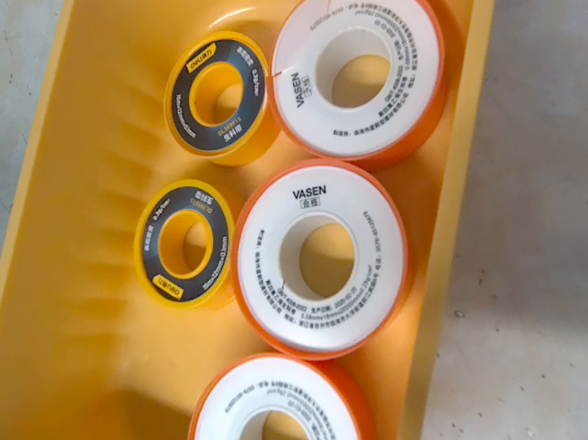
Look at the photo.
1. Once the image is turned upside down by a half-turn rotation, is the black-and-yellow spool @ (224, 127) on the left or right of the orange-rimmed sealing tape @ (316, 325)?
Right.
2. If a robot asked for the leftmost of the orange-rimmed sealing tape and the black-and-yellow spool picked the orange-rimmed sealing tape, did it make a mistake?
Yes.
